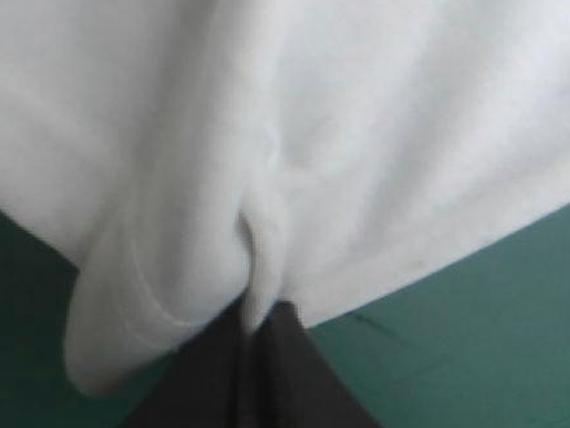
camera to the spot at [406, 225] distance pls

Roughly 106 millimetres.

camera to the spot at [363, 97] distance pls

Roughly 97 millimetres.

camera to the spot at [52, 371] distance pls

Roughly 121 millimetres.

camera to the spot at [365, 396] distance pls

Roughly 128 millimetres.

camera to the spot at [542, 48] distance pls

Roughly 95 millimetres.

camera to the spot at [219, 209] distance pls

Roughly 97 millimetres.

